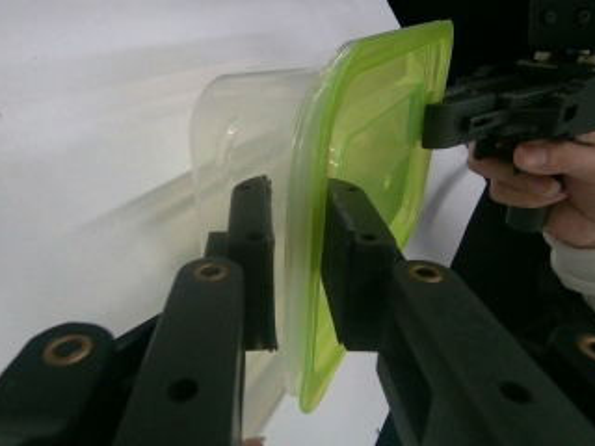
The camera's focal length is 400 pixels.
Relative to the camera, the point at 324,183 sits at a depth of 101 millimetres.
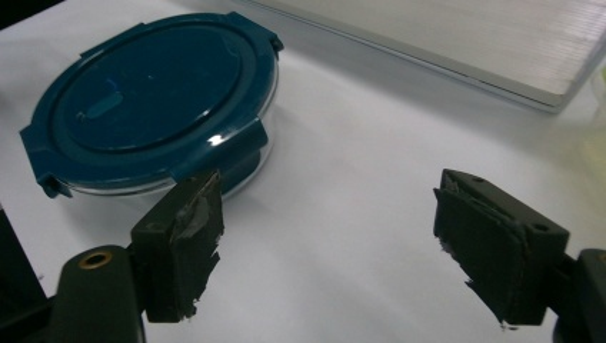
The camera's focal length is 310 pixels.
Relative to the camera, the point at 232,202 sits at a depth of 209 millimetres.
